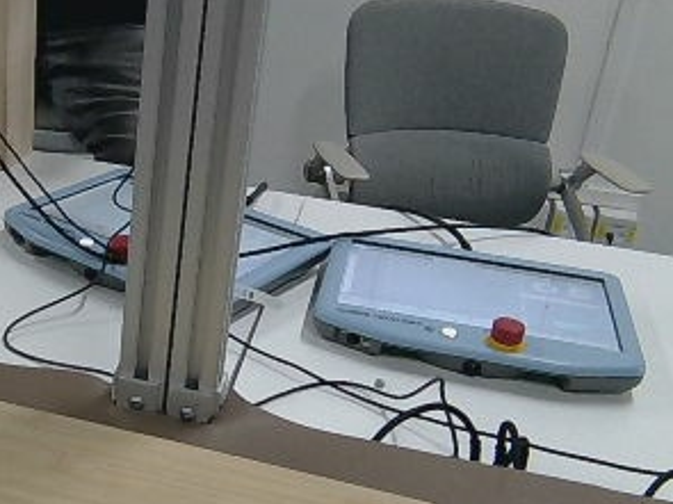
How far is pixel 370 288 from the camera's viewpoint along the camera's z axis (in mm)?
1053

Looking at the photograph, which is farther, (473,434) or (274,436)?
(473,434)

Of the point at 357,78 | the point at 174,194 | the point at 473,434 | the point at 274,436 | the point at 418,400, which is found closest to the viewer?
the point at 174,194

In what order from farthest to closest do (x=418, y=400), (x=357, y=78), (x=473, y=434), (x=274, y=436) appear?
(x=357, y=78)
(x=418, y=400)
(x=473, y=434)
(x=274, y=436)

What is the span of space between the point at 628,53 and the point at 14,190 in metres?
1.653

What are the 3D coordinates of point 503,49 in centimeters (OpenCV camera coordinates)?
(30.8, -38.2, 207.8)

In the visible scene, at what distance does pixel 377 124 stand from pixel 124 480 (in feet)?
5.147

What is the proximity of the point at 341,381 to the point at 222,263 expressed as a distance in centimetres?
35.6

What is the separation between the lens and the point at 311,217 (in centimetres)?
124.6

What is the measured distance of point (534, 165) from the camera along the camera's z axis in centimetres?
211.8

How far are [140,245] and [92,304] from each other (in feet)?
1.350

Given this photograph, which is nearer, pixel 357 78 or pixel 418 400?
pixel 418 400

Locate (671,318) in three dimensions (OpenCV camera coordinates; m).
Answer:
(0.346, 0.070, 1.161)

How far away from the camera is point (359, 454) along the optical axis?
0.643 meters

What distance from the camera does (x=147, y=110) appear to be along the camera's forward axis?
1.864 ft

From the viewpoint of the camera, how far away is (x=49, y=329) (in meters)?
0.931

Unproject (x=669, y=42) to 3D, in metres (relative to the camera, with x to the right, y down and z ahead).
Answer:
(0.717, -0.455, 2.457)

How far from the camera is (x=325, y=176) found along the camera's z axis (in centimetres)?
188.9

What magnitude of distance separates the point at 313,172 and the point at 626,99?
35.94 inches

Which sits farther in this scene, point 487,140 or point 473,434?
point 487,140

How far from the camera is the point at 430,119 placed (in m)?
2.102

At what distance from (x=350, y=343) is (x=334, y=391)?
0.083 meters

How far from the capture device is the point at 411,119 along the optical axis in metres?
2.092
